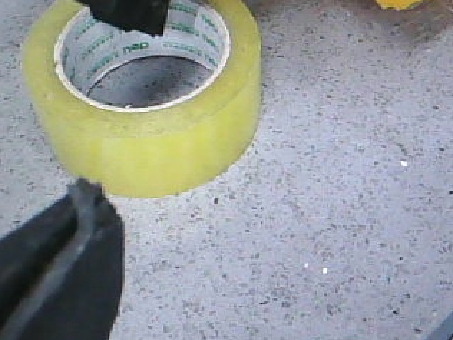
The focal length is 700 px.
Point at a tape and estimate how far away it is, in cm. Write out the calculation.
Location: (171, 147)
Edge pixels: (36, 110), (259, 70)
Span in the image = √((259 - 36)² + (110 - 70)²) = 227 px
Physical span ≈ 10.1 cm
Distance = focal length × physical span / span in the image = 700 × 10.1 / 227 = 31.1 cm
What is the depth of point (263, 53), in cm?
40.3
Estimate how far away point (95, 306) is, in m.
0.10
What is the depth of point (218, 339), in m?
0.29
